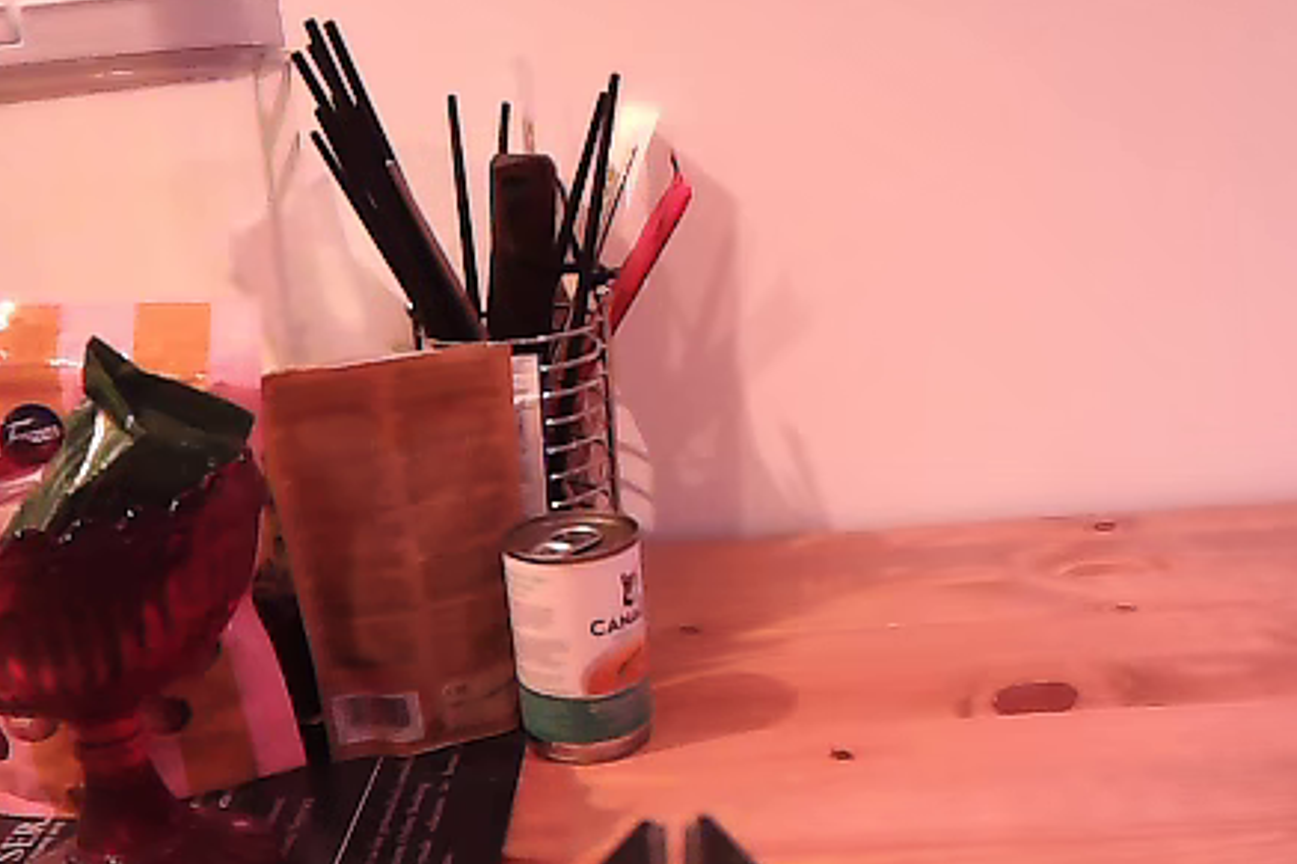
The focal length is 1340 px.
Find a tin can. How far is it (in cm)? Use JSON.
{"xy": [571, 565], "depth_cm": 48.6}
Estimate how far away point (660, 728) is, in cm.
57.7
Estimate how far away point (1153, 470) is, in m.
0.718
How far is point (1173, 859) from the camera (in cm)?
43.4
